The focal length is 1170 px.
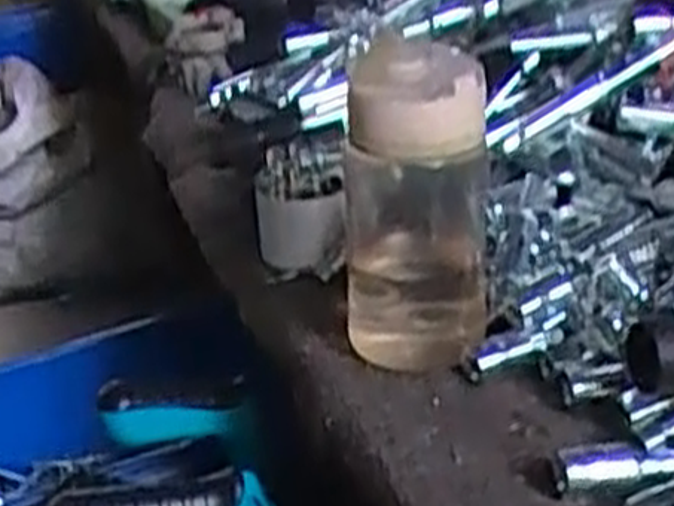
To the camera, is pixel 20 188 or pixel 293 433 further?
pixel 20 188

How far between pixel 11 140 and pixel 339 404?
1.456 metres

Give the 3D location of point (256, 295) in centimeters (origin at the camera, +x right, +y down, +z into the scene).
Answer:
(-5.0, 2.6, 72.8)

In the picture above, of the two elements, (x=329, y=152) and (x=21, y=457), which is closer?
(x=329, y=152)

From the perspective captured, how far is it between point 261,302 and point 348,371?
140mm

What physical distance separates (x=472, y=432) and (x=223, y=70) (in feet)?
1.949

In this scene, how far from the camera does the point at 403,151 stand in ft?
1.823

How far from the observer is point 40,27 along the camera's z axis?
2.401 metres

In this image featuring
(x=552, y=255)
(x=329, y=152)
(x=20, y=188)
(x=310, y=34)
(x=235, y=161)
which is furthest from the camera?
(x=20, y=188)

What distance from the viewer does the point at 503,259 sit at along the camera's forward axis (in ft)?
2.039

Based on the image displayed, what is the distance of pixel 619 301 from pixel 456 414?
0.096 metres

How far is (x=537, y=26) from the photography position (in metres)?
0.787

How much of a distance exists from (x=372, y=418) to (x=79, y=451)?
588 mm

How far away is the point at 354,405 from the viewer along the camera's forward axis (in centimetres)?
56.9

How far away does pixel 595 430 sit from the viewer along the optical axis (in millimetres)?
515

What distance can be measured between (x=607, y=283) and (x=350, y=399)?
13.7 centimetres

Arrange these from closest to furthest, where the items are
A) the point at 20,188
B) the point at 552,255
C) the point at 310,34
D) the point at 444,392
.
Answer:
the point at 444,392, the point at 552,255, the point at 310,34, the point at 20,188

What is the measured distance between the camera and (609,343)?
0.560 metres

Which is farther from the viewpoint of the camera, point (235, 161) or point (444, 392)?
point (235, 161)

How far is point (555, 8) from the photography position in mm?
772

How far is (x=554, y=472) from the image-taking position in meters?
0.491

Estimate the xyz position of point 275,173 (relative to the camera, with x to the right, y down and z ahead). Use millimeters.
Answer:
(-38, -50, 732)

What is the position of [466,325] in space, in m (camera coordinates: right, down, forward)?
(0.066, 0.037, 0.600)
